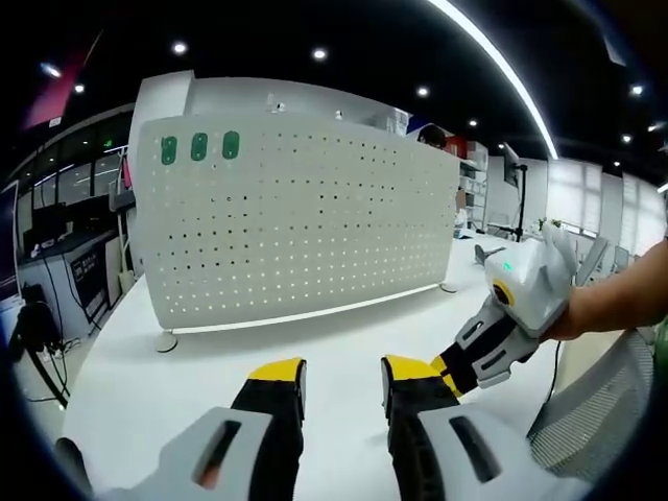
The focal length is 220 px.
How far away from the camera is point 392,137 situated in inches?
15.54

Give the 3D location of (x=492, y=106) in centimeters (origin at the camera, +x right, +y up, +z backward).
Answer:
(266.4, 259.7, -248.6)

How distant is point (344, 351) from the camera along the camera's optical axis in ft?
1.091

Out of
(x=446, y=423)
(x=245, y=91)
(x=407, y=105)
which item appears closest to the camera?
(x=446, y=423)

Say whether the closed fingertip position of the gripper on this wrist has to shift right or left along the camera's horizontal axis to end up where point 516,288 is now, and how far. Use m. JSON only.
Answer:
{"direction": "right", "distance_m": 0.126}

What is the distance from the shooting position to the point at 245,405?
0.065 meters

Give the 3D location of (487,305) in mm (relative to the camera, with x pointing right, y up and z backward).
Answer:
(151, -50, -184)

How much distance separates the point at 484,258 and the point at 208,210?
3.020 feet

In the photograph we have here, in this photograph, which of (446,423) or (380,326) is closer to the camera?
(446,423)

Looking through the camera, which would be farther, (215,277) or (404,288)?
(404,288)

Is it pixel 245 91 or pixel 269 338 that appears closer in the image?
pixel 269 338

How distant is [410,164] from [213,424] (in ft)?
1.641

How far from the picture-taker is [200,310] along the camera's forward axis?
1.061 ft

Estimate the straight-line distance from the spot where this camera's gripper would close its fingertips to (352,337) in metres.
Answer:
0.262

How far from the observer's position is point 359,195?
399 mm

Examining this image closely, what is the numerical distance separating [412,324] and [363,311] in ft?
0.353

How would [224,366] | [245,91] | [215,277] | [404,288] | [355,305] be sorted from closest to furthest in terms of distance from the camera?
[224,366] < [215,277] < [355,305] < [404,288] < [245,91]

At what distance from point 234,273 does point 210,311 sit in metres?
0.086

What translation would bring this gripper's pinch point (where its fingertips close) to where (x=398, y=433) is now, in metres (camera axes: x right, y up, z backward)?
(0.023, -0.010, 0.069)

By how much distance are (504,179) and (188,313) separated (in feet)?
7.100

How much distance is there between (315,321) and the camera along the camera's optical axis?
41.1cm

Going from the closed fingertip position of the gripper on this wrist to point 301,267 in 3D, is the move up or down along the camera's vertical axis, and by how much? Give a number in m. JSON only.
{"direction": "up", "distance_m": 0.029}

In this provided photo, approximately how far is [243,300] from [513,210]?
550.3 centimetres

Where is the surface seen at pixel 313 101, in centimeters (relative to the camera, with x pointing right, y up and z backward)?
(-35.6, 210.9, -248.1)

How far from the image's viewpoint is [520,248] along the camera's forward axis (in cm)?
13.0

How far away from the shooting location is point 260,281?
36.1cm

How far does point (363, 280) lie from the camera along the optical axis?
0.460m
